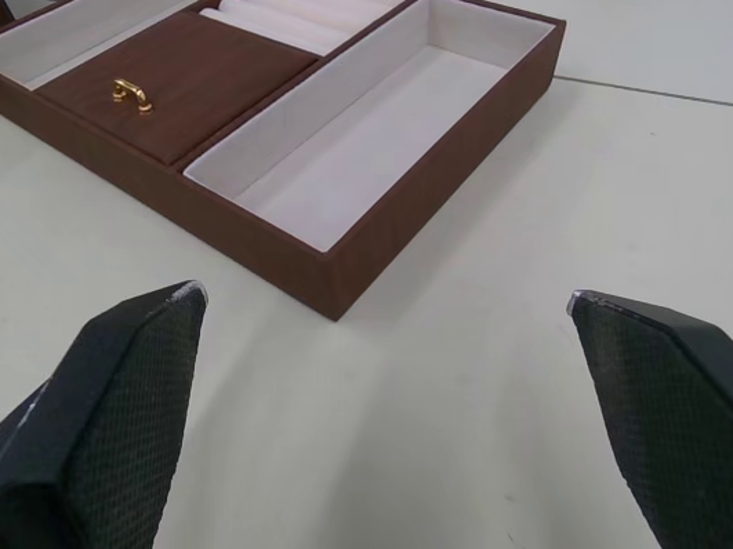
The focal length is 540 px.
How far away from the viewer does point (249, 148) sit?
19.4cm

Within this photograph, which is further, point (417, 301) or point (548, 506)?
point (417, 301)

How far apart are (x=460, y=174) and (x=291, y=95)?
7.0cm

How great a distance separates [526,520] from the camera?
11.9 centimetres

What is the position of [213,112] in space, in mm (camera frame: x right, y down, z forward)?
(-55, -58, 190)

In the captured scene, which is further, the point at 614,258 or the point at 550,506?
the point at 614,258

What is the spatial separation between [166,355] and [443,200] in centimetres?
12.6

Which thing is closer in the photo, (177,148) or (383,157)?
(177,148)

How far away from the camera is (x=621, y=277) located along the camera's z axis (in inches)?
6.44

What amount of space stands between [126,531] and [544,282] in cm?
13.3

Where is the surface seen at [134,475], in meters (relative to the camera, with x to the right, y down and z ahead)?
(-0.030, 0.026, 0.069)

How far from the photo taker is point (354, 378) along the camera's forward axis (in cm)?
14.7

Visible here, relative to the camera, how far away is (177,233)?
186 millimetres

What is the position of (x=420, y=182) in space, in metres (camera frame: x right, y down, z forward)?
(0.017, -0.028, 0.168)

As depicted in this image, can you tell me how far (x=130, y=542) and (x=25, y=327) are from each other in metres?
0.121

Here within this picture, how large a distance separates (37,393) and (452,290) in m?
0.121

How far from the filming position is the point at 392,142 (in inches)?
8.39

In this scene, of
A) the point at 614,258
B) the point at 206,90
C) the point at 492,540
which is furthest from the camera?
the point at 206,90

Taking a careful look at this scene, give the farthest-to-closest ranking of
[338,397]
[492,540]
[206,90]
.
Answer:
[206,90]
[338,397]
[492,540]

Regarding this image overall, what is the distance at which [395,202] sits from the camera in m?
0.160

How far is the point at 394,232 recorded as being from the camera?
0.167m

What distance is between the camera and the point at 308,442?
0.136 meters

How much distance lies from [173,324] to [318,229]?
10.1 cm
